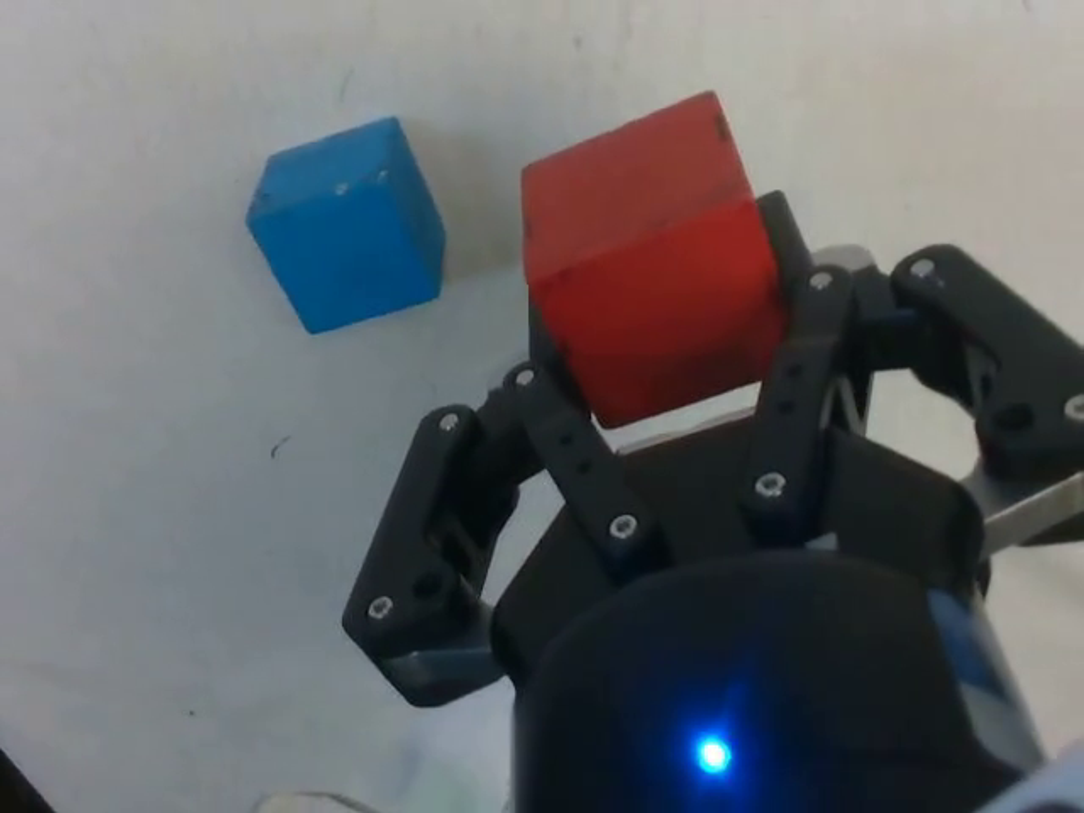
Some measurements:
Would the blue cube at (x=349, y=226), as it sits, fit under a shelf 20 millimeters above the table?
No

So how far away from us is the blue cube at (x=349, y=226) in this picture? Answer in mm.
About 339 millimeters

